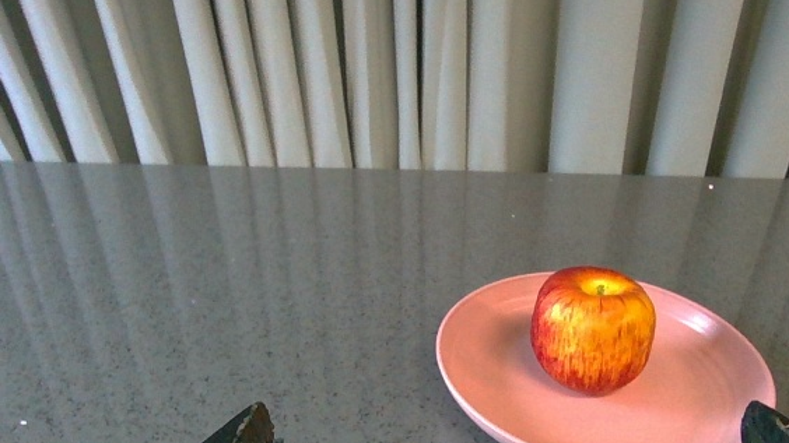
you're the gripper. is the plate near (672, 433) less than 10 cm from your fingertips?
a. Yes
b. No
b.
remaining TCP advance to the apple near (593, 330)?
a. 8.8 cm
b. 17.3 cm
b.
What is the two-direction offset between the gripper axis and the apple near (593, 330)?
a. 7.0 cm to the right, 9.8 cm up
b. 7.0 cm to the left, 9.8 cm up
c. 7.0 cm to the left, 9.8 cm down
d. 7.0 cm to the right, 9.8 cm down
d.
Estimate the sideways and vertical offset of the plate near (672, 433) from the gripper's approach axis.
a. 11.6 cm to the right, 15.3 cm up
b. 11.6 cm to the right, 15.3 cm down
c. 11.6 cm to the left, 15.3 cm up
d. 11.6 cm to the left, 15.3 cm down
b.
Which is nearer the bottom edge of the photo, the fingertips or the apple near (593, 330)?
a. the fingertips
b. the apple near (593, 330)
a.
